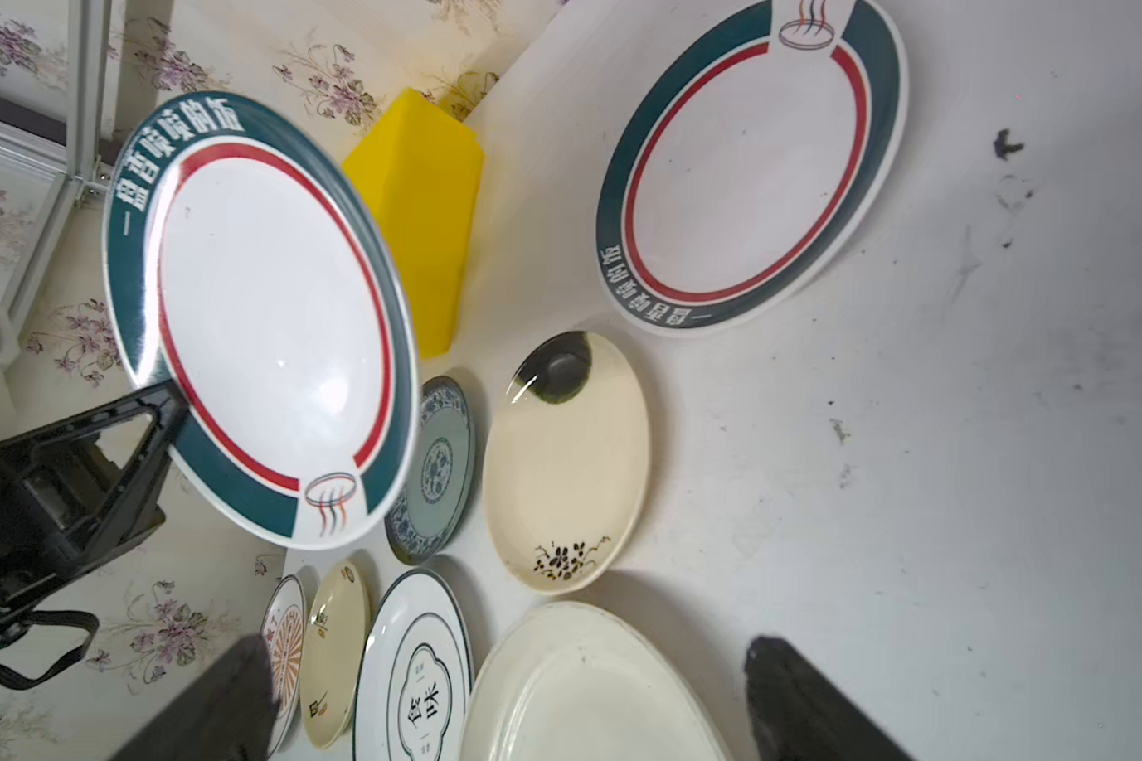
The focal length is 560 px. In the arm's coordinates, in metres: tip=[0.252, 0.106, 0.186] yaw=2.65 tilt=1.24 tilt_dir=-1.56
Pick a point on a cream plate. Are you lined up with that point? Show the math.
Cream plate: at (568, 438)
Spot straight below the gripper: (926, 668)
Gap right in the image ~ -0.167 m
Gap up in the image ~ 0.127 m
Image right, in the arm's axes = (cos(yaw), sin(yaw)) = (cos(2.65), sin(2.65)) = (-0.882, 0.472)
Image up, in the arm's axes = (-sin(yaw), cos(yaw)) = (-0.472, -0.882)
Move = gap right * image right + gap up * image up = -0.167 * (-0.882, 0.472) + 0.127 * (-0.472, -0.882) = (0.087, -0.191) m
New position = tip + move = (0.252, 0.106) + (0.087, -0.191) = (0.339, -0.085) m
Length of the move = sqrt(0.087**2 + (-0.191)**2) = 0.210 m
Lined up (within 0.02 m)? 0.210 >= 0.02, so no
